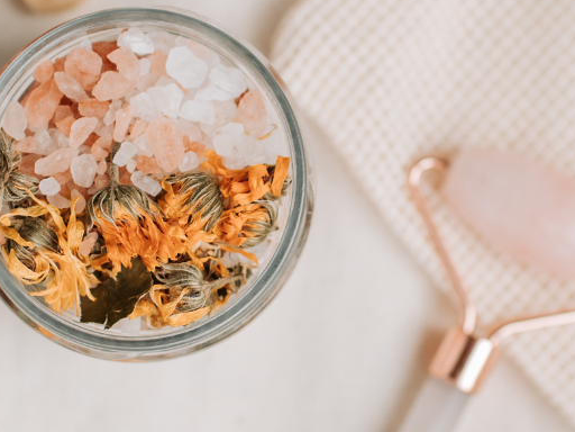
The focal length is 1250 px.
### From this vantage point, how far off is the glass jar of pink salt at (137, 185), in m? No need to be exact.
0.21 m.

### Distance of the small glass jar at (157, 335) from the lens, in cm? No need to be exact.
22 cm.

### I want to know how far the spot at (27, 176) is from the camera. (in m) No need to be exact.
0.22 m.

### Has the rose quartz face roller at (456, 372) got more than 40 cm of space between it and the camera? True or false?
False.

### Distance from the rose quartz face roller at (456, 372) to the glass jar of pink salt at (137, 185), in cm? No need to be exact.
9 cm.

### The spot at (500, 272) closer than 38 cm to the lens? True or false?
True.

